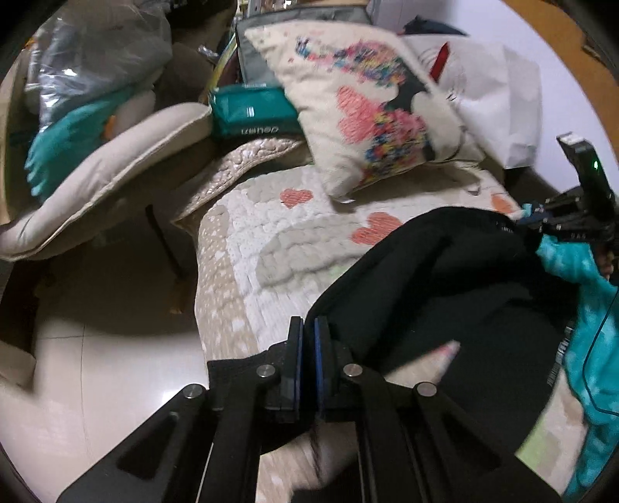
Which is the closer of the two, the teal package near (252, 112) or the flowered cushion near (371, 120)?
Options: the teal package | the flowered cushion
the flowered cushion
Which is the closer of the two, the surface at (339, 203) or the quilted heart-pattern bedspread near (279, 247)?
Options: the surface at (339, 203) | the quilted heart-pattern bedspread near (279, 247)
the quilted heart-pattern bedspread near (279, 247)
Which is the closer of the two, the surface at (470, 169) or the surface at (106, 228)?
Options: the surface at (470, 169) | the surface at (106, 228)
the surface at (106, 228)
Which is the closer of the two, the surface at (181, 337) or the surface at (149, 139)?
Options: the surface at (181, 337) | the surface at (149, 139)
the surface at (149, 139)
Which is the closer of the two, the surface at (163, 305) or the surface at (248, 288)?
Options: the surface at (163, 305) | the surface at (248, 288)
the surface at (248, 288)
